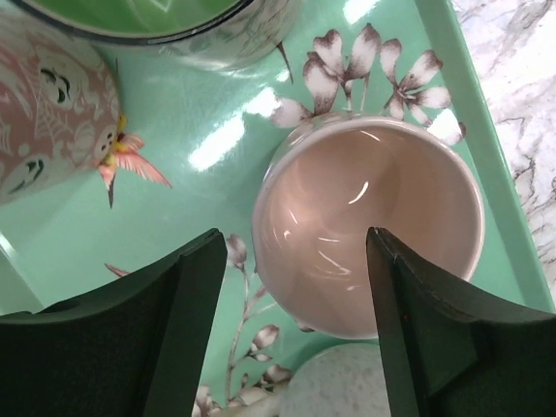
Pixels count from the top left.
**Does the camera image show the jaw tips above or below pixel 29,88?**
The jaw tips appear below pixel 29,88 in the camera image.

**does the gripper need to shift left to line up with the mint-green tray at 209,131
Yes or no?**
Yes

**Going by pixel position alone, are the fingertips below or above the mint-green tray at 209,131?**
The fingertips appear below the mint-green tray at 209,131 in the picture.

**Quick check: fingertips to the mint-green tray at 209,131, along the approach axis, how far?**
That'd be 8.3 cm.

